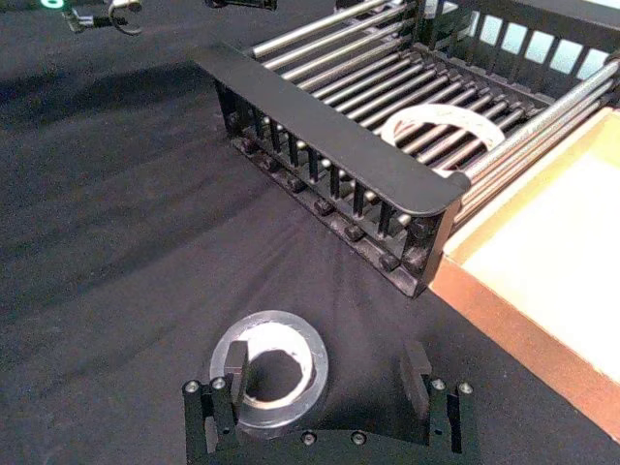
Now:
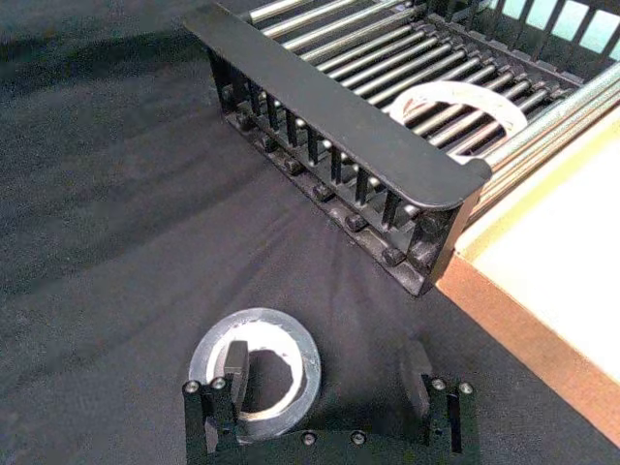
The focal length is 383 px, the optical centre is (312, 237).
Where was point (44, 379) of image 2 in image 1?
[75, 382]
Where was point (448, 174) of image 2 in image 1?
[432, 186]
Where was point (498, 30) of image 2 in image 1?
[477, 56]
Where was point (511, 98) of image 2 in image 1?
[490, 117]
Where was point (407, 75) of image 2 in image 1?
[396, 99]
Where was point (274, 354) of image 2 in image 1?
[284, 353]
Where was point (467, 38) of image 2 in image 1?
[449, 64]
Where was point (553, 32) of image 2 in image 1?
[526, 56]
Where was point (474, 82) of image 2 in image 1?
[457, 104]
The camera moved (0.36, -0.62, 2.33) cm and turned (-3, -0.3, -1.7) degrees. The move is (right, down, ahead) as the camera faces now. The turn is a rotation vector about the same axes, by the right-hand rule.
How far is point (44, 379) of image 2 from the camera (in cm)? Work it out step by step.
Same point in image 1: (75, 382)
Lens distortion: small
With the camera's turn undone = (75, 382) rotated by (3, 0.3, 1.7) degrees = (78, 352)
Parallax in x = 78 − 44 = 34 px
Pixels from centre = 78 − 312 = -234 px
Depth = (focal length × move right − pixels from centre × move ahead) / parallax = (383 × 0.36 − (-234) × 2.33) / 34 = (137.88 − (-545.22)) / 34 = 683.1 / 34 = 20.1 cm
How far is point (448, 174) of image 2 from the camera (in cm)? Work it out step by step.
Same point in image 1: (432, 186)
Lens distortion: small
With the camera's turn undone = (432, 186) rotated by (3, 0.3, 1.7) degrees = (437, 169)
Parallax in x = 437 − 448 = -11 px
Pixels from centre = 437 − 312 = 125 px
Depth = (focal length × move right − pixels from centre × move ahead) / parallax = (383 × 0.36 − 125 × 2.33) / (-11) = (137.88 − 291.25) / (-11) = -153.37 / (-11) = 13.9 cm
